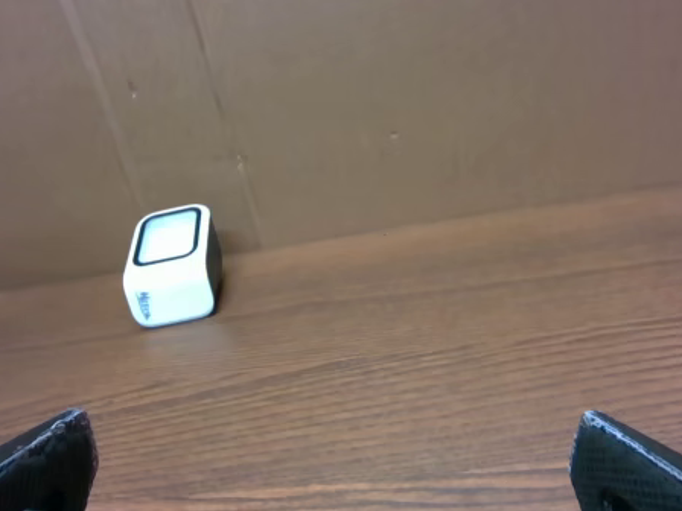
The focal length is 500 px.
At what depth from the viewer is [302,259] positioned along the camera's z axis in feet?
1.975

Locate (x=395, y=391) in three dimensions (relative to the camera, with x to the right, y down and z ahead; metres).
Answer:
(0.040, 0.100, 0.365)

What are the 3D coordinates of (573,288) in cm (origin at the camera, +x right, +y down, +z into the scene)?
(20.3, 2.9, 43.6)

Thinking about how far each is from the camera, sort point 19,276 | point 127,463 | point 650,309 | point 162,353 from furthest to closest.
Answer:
point 19,276, point 162,353, point 650,309, point 127,463

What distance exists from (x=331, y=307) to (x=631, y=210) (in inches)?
13.72

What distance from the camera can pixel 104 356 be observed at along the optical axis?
0.490m

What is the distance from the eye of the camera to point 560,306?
0.416 m

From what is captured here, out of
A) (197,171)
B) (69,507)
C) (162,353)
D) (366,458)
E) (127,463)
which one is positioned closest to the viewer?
(69,507)

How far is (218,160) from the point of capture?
0.609 m

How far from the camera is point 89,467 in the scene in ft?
0.304

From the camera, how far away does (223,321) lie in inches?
19.92

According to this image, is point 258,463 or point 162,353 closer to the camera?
point 258,463

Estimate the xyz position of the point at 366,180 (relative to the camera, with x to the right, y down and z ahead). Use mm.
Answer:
(30, -92, 608)

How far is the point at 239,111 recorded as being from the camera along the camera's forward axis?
0.581 m

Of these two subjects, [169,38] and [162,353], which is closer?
[162,353]

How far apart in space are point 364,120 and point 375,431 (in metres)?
0.368

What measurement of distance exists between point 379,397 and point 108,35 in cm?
49.5

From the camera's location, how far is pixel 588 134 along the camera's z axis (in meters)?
0.568

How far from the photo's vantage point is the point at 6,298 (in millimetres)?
676

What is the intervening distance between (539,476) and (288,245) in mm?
435

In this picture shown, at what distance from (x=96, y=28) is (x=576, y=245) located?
57.1cm

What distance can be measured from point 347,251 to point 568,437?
342 mm

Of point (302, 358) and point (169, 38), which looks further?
point (169, 38)
